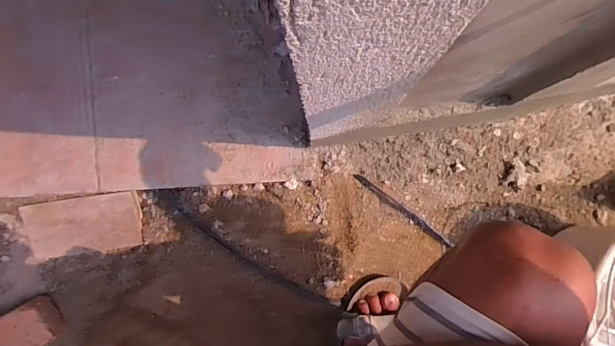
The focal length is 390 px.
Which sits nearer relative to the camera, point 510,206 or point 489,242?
point 489,242

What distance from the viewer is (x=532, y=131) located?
2.157 feet

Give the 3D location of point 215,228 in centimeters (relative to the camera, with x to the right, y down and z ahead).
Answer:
(-15.5, 9.3, 65.4)

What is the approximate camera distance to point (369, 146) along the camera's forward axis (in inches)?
25.49

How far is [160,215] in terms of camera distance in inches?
26.36

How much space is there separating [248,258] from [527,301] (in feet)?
1.459

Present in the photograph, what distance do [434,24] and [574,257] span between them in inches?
8.98

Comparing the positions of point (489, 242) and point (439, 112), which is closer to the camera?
point (489, 242)

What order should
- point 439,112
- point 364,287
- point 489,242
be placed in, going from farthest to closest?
point 364,287 > point 439,112 > point 489,242

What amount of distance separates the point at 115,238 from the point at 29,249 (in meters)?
0.154

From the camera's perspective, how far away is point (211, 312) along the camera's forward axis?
64.7 centimetres

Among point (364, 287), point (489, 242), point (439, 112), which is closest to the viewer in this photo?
point (489, 242)

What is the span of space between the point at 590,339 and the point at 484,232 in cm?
31.2

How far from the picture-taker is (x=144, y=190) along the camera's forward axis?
0.675 metres

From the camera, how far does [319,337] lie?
2.087 ft

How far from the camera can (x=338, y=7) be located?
150 millimetres

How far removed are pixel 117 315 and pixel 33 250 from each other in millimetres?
183

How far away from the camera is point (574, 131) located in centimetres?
65.9

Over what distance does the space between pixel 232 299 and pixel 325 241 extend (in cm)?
18.0

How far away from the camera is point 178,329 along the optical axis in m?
0.658

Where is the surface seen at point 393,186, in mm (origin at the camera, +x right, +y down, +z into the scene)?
(145, 23, 660)

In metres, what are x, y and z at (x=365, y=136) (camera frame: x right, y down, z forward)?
(0.096, -0.060, 0.642)
